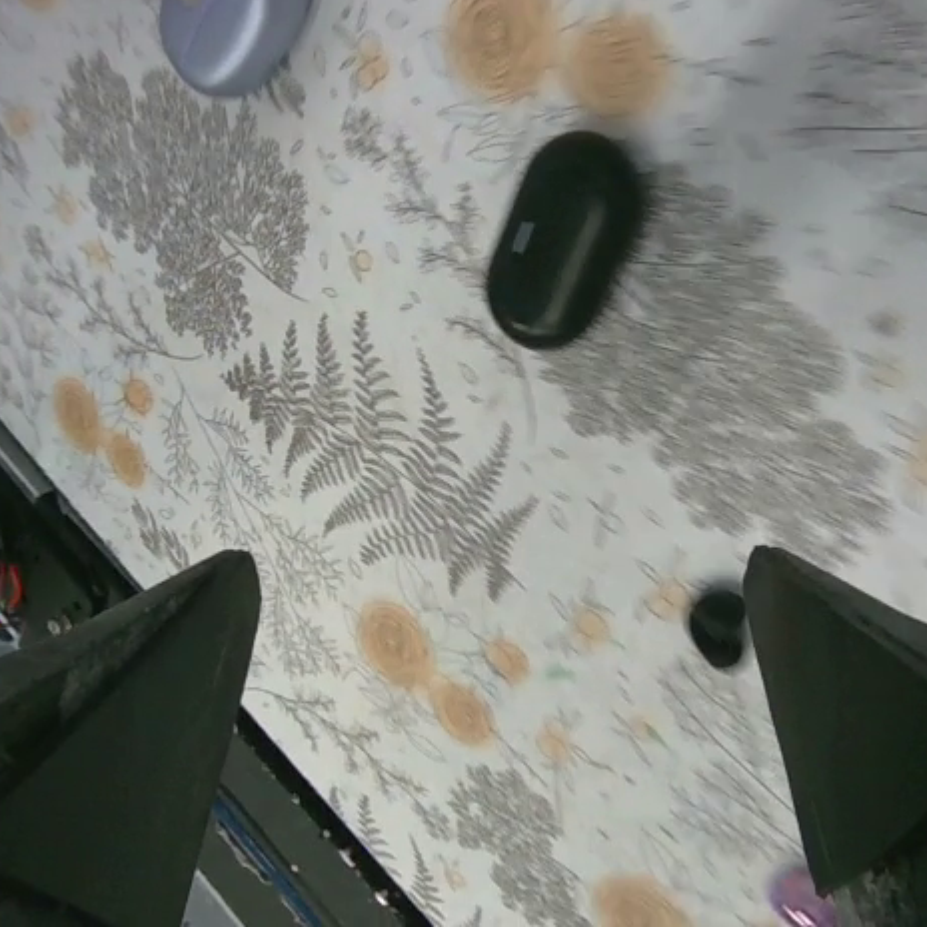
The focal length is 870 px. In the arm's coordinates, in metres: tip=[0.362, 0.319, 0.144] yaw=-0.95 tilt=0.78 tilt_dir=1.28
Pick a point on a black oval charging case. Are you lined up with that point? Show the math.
Black oval charging case: at (576, 216)
Spot straight below the gripper: (739, 407)
Error right in the picture: about -0.043 m
Error up in the picture: about 0.055 m
Picture right, in the arm's axes = (cos(yaw), sin(yaw)) = (cos(-0.95), sin(-0.95)) = (0.582, -0.813)
Picture up, in the arm's axes = (-sin(yaw), cos(yaw)) = (0.813, 0.582)
Move = error right * picture right + error up * picture up = -0.043 * (0.582, -0.813) + 0.055 * (0.813, 0.582) = (0.020, 0.067) m
Target = tip + move = (0.362, 0.319) + (0.020, 0.067) = (0.382, 0.386) m
Distance to move = sqrt(0.020^2 + 0.067^2) = 0.070 m
Lined up (within 0.02 m)? 0.070 >= 0.02, so no
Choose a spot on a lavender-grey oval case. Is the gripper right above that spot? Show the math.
Lavender-grey oval case: at (234, 8)
Spot straight below the gripper: (739, 407)
Error right in the picture: about -0.168 m
Error up in the picture: about 0.123 m
Picture right, in the arm's axes = (cos(yaw), sin(yaw)) = (cos(-0.95), sin(-0.95)) = (0.582, -0.813)
Picture up, in the arm's axes = (-sin(yaw), cos(yaw)) = (0.813, 0.582)
Move = error right * picture right + error up * picture up = -0.168 * (0.582, -0.813) + 0.123 * (0.813, 0.582) = (0.002, 0.208) m
Target = tip + move = (0.362, 0.319) + (0.002, 0.208) = (0.364, 0.527) m
Distance to move = sqrt(0.002^2 + 0.208^2) = 0.208 m
Lined up (within 0.02 m)? 0.208 >= 0.02, so no
